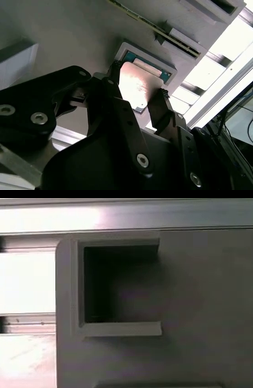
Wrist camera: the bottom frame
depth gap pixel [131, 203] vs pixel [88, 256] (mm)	37
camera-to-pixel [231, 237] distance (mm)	171
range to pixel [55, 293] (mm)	173
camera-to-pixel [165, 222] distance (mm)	179
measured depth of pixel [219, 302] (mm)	169
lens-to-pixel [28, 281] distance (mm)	180
